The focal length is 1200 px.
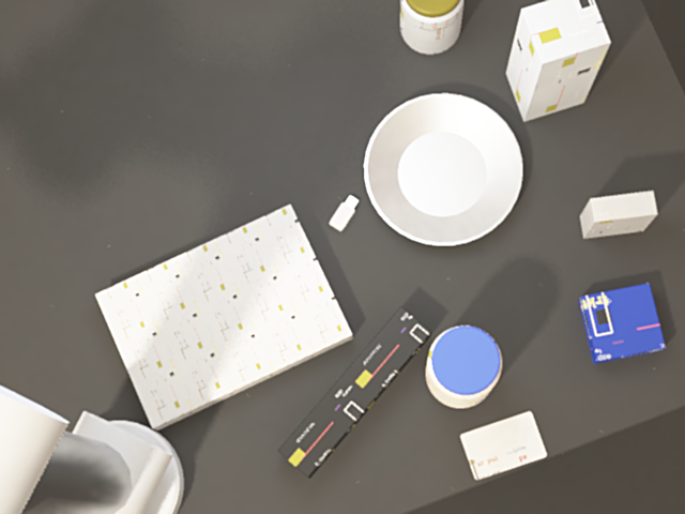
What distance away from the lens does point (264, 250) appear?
1.40 meters

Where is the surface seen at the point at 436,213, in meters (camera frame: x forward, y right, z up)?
(1.424, 0.111, 0.052)

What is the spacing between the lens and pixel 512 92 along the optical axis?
145.6 cm

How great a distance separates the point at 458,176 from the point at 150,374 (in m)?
0.43

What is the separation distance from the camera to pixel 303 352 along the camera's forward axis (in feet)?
4.49

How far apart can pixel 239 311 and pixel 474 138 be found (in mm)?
350

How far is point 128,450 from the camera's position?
4.078ft

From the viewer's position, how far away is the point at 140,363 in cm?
137.6

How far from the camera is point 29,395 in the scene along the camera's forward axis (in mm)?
1404

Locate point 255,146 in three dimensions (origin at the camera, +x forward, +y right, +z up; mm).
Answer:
(1456, -106, 135)

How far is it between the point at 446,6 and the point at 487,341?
38.4cm

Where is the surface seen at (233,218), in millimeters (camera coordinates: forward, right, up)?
(1438, -130, 46)

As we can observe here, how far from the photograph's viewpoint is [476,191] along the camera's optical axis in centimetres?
142.7

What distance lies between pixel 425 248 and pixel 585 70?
0.911ft

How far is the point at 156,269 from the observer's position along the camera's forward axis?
1.40 m

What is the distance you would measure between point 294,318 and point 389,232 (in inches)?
6.13

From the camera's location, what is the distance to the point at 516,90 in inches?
56.41

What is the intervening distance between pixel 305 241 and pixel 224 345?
15.3 centimetres
